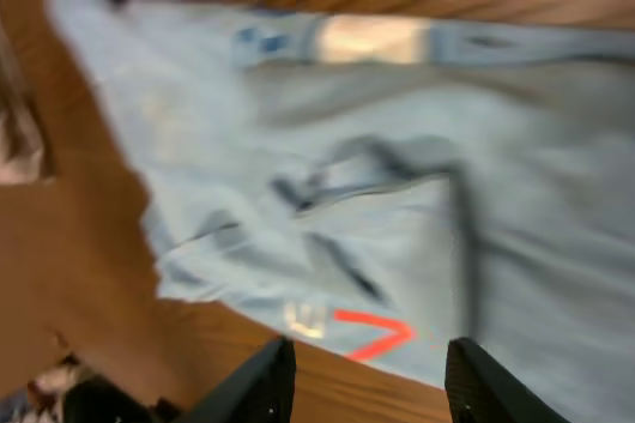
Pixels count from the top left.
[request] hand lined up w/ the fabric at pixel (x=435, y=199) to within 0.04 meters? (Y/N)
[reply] Y.
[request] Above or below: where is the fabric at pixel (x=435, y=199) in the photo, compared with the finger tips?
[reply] Above.
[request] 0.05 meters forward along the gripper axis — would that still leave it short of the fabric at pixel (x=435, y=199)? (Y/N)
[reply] Y.
